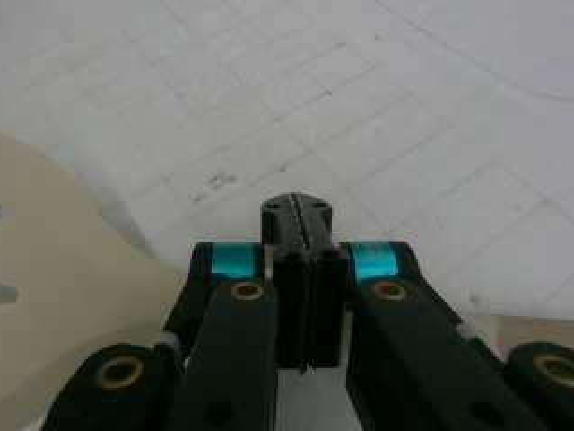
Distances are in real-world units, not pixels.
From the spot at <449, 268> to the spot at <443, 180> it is 1.2 inches.
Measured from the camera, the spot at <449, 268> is 4.5 inches away.
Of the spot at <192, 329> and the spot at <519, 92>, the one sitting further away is the spot at <519, 92>.
